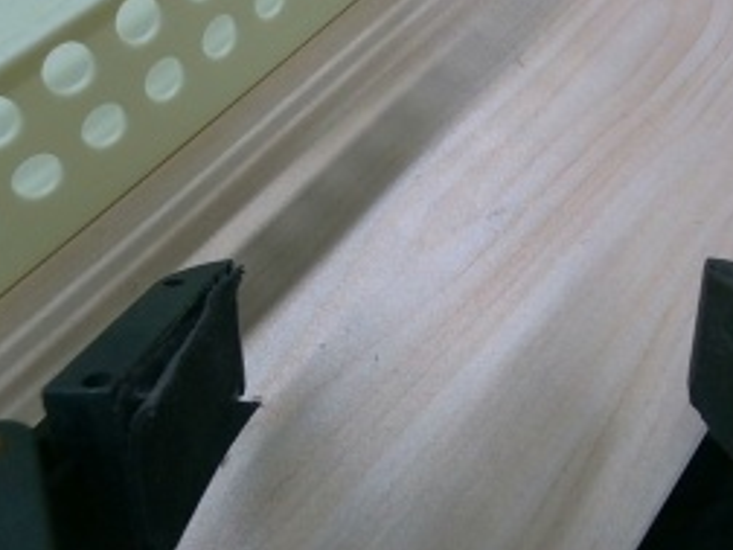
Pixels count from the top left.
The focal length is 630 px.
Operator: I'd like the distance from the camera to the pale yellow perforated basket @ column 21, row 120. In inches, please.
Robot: ~4.3 inches.
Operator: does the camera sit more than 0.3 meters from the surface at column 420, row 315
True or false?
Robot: False.
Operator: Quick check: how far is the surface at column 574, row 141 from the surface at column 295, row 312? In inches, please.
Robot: ~3.0 inches.
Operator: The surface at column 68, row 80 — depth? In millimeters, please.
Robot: ~111 millimeters.
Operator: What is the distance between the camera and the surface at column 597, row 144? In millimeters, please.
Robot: ~144 millimeters.
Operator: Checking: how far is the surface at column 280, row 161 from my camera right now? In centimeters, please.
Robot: ~14.4 centimeters.
